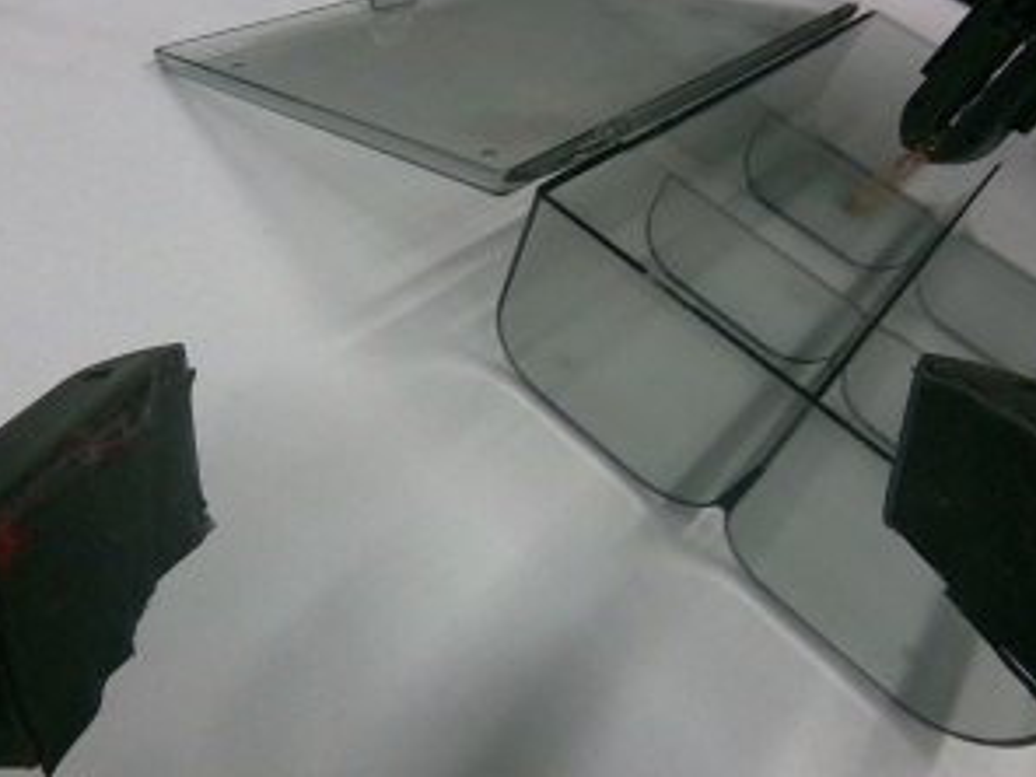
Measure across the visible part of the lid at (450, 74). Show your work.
True span ≈ 14.8 cm
Opposite edges: (201, 80), (765, 68)
Span in the image = √((765 - 201)² + (80 - 68)²) = 564 px
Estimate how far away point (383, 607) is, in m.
0.128
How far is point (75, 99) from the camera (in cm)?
19.2
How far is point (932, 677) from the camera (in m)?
0.132
